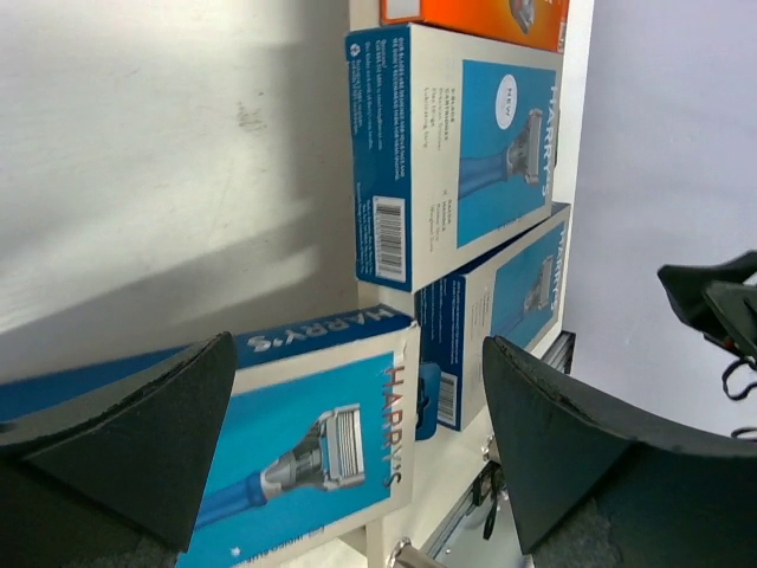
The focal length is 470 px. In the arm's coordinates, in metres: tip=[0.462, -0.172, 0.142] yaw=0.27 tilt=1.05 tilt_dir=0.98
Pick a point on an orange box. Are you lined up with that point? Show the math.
Orange box: pixel (524, 23)
Spot straight below the gripper: (162, 279)
Gap right in the picture: about 0.184 m
Gap up in the picture: about 0.133 m
Picture right, in the arm's axes = (cos(yaw), sin(yaw)) = (cos(0.27), sin(0.27)) = (0.964, 0.267)
Picture up, in the arm's axes = (-sin(yaw), cos(yaw)) = (-0.267, 0.964)
Move = gap right * picture right + gap up * picture up = 0.184 * (0.964, 0.267) + 0.133 * (-0.267, 0.964) = (0.142, 0.177) m
Goal = tip + move = (0.462, -0.172) + (0.142, 0.177) = (0.604, 0.005) m
Length of the move = sqrt(0.142^2 + 0.177^2) = 0.227 m
Lined up (within 0.02 m)? 0.227 >= 0.02, so no
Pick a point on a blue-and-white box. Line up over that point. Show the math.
Blue-and-white box: pixel (314, 454)
Spot straight below the gripper: (162, 279)
Gap right in the picture: about 0.028 m
Gap up in the picture: about -0.080 m
Picture right, in the arm's axes = (cos(yaw), sin(yaw)) = (cos(0.27), sin(0.27)) = (0.964, 0.267)
Picture up, in the arm's axes = (-sin(yaw), cos(yaw)) = (-0.267, 0.964)
Move = gap right * picture right + gap up * picture up = 0.028 * (0.964, 0.267) + (-0.080) * (-0.267, 0.964) = (0.048, -0.070) m
Goal = tip + move = (0.462, -0.172) + (0.048, -0.070) = (0.510, -0.242) m
Length of the move = sqrt(0.048^2 + (-0.070)^2) = 0.085 m
Lined up before moving (within 0.02 m)? 0.085 >= 0.02, so no
